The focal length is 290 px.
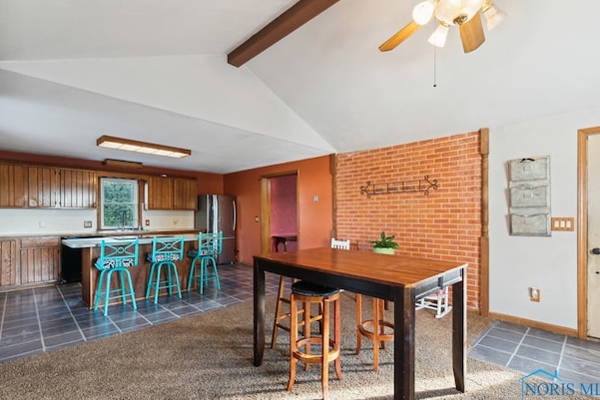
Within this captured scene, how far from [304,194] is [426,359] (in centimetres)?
349

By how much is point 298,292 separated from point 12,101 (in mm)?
3059

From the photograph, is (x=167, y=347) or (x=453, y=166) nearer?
(x=167, y=347)

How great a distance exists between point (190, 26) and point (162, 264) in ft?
10.5

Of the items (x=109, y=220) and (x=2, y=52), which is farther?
(x=109, y=220)

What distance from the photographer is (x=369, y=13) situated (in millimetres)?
2404

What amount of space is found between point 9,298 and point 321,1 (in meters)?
5.50

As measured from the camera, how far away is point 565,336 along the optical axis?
2766mm

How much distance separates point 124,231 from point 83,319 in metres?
2.72

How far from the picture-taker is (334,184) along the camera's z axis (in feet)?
16.1

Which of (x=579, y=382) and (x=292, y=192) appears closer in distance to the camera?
(x=579, y=382)

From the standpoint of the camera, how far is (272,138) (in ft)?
12.8

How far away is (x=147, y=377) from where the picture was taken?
217 cm

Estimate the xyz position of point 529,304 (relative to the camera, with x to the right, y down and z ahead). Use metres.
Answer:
(2.47, 1.13, 3.03)

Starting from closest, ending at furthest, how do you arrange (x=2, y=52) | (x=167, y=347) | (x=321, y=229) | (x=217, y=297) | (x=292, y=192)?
(x=2, y=52) < (x=167, y=347) < (x=217, y=297) < (x=321, y=229) < (x=292, y=192)

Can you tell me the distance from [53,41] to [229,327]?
9.10ft

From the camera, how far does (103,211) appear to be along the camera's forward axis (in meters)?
5.80

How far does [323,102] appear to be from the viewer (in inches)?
145

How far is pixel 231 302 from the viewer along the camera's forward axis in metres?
3.90

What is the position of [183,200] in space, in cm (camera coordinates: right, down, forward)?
(-265, 0, 667)

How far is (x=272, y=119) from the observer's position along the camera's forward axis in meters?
3.80

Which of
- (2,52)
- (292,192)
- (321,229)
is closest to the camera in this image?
(2,52)

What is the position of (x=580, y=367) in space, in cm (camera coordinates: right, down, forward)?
(223, 133, 222)
